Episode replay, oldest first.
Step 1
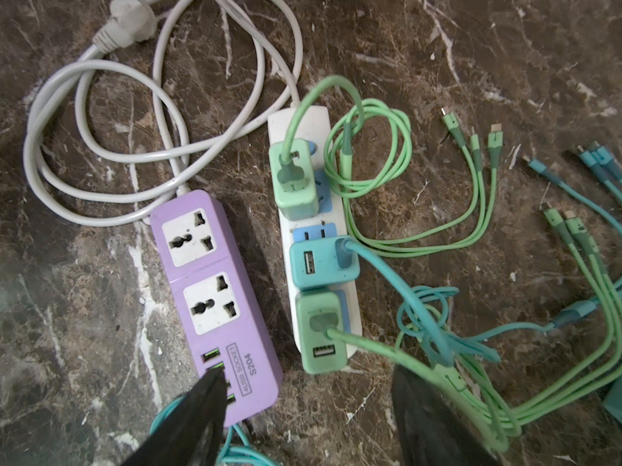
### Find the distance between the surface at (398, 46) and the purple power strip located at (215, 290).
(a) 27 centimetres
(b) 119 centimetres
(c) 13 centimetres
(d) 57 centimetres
a

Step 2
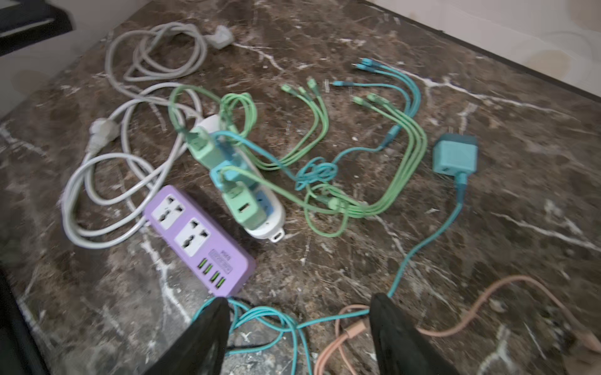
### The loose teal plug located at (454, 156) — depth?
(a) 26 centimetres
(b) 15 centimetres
a

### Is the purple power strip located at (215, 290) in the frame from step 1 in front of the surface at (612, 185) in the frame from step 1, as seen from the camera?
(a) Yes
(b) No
a

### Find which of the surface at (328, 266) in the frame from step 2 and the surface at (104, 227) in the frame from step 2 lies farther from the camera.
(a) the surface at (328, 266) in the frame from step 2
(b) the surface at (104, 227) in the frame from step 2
b

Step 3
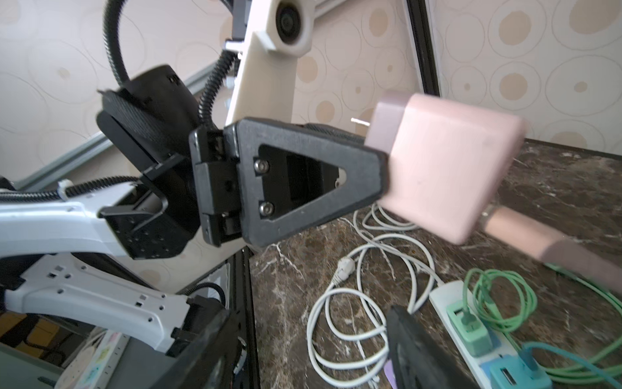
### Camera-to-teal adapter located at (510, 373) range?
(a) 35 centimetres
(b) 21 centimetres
b

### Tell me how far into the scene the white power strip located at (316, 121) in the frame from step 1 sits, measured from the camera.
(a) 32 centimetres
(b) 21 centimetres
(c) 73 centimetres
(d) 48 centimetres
b

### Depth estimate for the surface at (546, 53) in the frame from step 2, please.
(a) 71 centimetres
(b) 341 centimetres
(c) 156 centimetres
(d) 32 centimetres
d

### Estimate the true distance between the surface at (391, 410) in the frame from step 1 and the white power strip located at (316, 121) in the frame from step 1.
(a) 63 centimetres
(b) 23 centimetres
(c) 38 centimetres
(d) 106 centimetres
b

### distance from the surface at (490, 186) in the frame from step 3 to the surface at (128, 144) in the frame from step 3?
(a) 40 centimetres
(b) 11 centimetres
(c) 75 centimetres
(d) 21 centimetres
d

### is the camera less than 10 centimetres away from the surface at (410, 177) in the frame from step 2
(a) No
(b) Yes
a

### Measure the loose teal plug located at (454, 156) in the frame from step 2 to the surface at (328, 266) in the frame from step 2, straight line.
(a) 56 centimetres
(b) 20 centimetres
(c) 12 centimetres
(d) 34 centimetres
b

